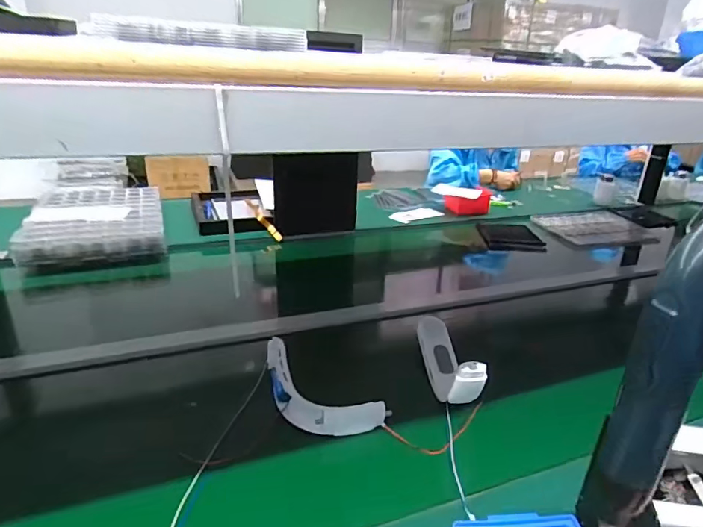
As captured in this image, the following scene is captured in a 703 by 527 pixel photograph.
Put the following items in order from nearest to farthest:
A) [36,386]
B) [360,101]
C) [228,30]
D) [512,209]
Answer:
[360,101] < [228,30] < [36,386] < [512,209]

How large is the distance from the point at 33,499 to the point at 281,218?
91.6cm

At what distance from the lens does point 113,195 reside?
1.379 meters

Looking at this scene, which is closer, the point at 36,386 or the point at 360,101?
the point at 360,101

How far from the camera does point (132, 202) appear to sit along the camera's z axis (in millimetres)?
1340

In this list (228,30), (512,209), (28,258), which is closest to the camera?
(228,30)

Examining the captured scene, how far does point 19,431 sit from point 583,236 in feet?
5.366

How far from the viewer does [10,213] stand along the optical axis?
1195 mm

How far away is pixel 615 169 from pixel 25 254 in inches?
99.58

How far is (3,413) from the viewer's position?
1.240 m

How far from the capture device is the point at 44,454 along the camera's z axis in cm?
124.2

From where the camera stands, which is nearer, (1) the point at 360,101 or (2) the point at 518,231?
(1) the point at 360,101

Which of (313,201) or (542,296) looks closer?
(542,296)

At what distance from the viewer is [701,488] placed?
1.288 feet

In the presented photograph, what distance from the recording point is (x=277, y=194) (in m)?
1.265

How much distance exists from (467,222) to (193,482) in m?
1.253

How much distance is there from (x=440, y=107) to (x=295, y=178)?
37.21 inches

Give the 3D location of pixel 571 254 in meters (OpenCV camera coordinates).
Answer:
(0.635, -0.025, 1.333)

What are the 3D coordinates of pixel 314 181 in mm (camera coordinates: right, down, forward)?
(-93, -216, 1254)

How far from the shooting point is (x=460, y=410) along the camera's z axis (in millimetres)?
713

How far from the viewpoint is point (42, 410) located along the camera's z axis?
124.2 centimetres

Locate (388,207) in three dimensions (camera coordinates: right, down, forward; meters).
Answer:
(0.137, -0.203, 1.704)

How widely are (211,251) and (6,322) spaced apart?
18.55 inches
